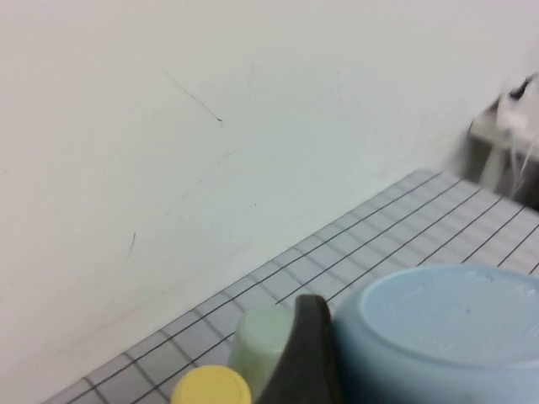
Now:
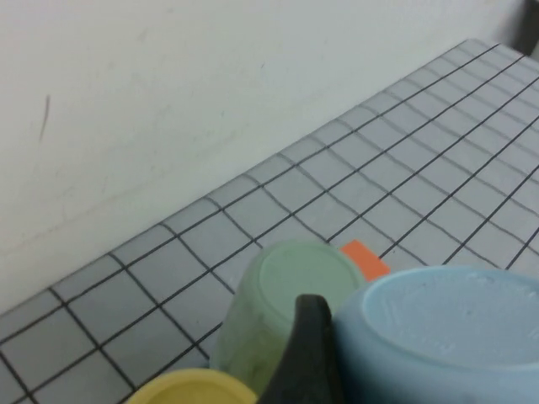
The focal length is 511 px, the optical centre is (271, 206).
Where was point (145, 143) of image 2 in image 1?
[184, 256]
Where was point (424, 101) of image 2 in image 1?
[379, 218]
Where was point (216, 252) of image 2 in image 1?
[229, 326]
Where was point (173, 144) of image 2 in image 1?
[201, 256]
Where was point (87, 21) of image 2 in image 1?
[158, 194]
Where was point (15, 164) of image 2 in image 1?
[115, 271]
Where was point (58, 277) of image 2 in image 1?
[128, 345]
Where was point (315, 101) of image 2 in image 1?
[296, 223]
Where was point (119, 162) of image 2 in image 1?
[169, 269]
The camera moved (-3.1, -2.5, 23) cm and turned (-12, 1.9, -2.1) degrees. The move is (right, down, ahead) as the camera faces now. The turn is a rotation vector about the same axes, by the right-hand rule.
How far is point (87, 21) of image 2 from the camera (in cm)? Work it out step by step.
Same point in image 1: (158, 194)
Lens distortion: small
Without the rotation = (158, 194) rotated by (12, -1.9, 2.1) degrees = (139, 80)
Parallax in y = 80 - 21 = 59 px
Pixels from centre = 80 - 206 = -126 px
Depth = (focal length * move down - pixels from centre * move ahead) / parallax = (511 * (-2.5) - (-126) * 23) / 59 = (-1277.5 - (-2898)) / 59 = 1620.5 / 59 = 27.5 cm
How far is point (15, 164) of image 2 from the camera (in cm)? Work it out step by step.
Same point in image 1: (115, 271)
Lens distortion: small
Without the rotation = (115, 271) rotated by (12, -1.9, 2.1) degrees = (96, 158)
Parallax in x = 96 - 15 = 81 px
Pixels from centre = 96 - 271 = -175 px
Depth = (focal length * move right - pixels from centre * move ahead) / parallax = (511 * (-3.1) - (-175) * 23) / 81 = (-1584.1 - (-4025)) / 81 = 2440.9 / 81 = 30.1 cm
